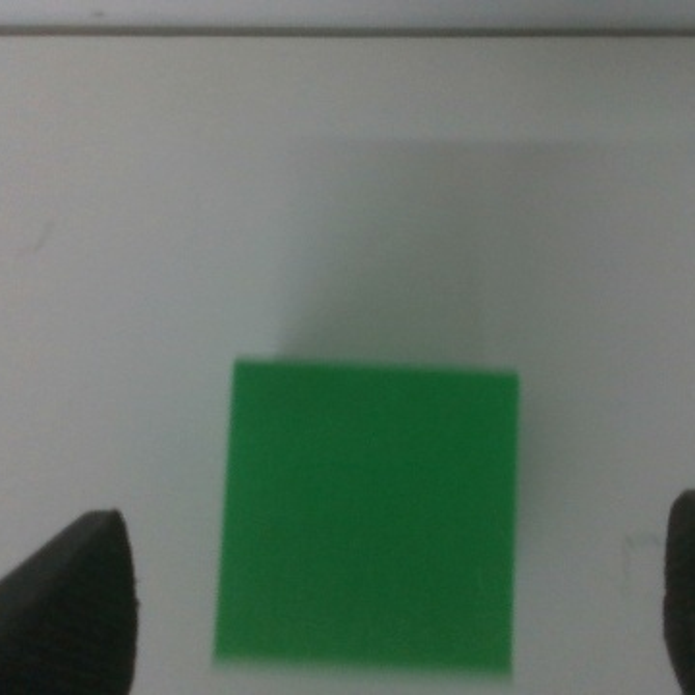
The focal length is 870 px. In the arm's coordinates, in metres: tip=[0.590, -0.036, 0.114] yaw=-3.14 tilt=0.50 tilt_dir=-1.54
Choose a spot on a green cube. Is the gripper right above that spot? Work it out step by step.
Green cube: pixel (369, 512)
Going straight down, the gripper lands at: (413, 538)
Gap right in the image ≈ -0.007 m
Gap up in the image ≈ 0.005 m
Image right, in the arm's axes = (cos(yaw), sin(yaw)) = (cos(-3.14), sin(-3.14)) = (-1.000, -0.002)
Image up, in the arm's axes = (-sin(yaw), cos(yaw)) = (0.002, -1.000)
Move = gap right × image right + gap up × image up = -0.007 × (-1.000, -0.002) + 0.005 × (0.002, -1.000) = (0.007, -0.005) m
Goal = tip + move = (0.590, -0.036) + (0.007, -0.005) = (0.597, -0.041) m
Distance to move = √(0.007² + (-0.005)²) = 0.009 m
Lined up (within 0.02 m)? 0.009 < 0.02, so yes
